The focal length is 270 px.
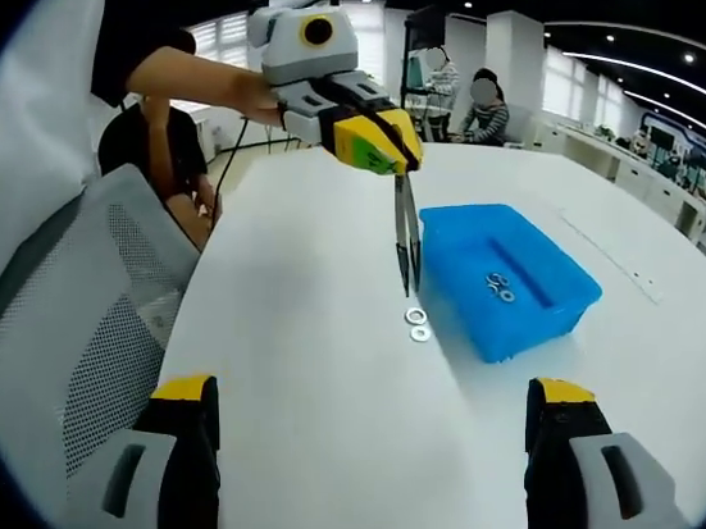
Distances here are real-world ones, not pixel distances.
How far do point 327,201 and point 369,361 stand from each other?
0.287m

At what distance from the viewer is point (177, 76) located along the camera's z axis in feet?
0.641

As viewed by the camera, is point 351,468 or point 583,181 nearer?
point 351,468

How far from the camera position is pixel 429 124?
203.3 centimetres

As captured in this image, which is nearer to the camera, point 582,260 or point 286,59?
point 286,59

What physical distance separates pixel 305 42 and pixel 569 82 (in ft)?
19.879

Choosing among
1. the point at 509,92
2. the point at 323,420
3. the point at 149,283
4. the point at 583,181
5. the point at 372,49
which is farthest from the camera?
the point at 372,49

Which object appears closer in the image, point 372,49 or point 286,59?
point 286,59

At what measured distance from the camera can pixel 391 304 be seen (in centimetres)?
23.6

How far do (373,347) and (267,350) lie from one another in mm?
84

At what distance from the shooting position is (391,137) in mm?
144

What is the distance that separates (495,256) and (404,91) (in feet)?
5.958

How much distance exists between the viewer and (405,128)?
5.67 inches

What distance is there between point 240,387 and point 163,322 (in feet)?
0.617

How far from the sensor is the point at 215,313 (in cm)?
23.2

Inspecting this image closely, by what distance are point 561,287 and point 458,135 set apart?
217.6 centimetres

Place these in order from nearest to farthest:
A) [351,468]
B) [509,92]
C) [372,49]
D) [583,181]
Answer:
[351,468]
[583,181]
[509,92]
[372,49]

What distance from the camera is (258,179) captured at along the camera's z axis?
1.725 ft

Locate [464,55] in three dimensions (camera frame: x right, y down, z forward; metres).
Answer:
(1.778, -3.508, 3.236)

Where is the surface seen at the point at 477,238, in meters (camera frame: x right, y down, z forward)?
(0.146, -0.030, 0.296)

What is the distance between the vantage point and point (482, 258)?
0.280m

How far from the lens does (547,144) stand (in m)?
2.352

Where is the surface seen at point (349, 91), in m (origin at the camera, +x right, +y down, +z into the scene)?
(-0.005, -0.129, 0.172)
